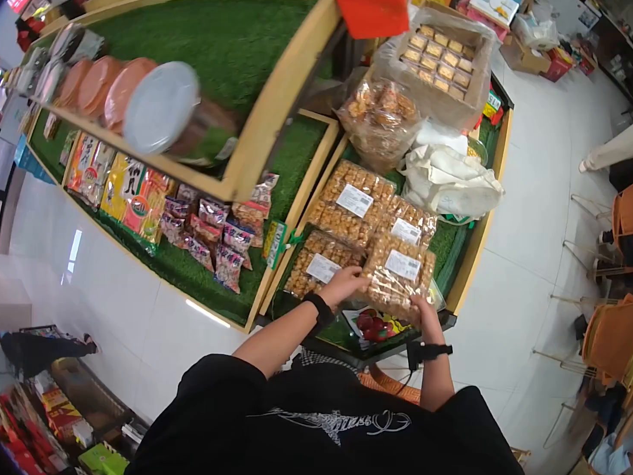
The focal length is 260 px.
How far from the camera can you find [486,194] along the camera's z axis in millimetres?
603

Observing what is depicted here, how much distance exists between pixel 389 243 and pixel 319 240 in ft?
0.648

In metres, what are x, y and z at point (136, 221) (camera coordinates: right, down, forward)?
(-0.612, -0.044, 0.738)

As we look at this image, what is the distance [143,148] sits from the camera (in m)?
0.191

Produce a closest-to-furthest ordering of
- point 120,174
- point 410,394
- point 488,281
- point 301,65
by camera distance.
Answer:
1. point 301,65
2. point 410,394
3. point 120,174
4. point 488,281

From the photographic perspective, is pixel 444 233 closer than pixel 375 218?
No

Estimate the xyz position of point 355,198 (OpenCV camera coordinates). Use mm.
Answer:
(100, -102, 676)

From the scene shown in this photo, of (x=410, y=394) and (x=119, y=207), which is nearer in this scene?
(x=410, y=394)

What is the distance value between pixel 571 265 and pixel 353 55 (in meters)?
2.062

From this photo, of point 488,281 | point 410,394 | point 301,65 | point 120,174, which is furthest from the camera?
point 488,281

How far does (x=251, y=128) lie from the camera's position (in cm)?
27.7

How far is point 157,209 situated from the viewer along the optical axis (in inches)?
28.63

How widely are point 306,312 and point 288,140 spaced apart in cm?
46.1

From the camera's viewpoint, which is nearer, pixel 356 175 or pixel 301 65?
pixel 301 65

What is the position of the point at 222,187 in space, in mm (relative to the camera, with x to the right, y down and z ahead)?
(-109, -56, 286)

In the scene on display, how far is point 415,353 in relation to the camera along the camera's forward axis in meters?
0.513

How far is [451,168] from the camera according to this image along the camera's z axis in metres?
0.673

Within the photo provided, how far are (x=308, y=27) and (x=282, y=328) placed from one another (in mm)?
419

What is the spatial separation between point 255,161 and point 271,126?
48mm

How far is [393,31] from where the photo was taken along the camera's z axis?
261 mm

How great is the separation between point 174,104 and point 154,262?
71.0 centimetres

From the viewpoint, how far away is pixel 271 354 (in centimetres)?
33.2

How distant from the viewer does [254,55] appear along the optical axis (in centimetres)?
30.8
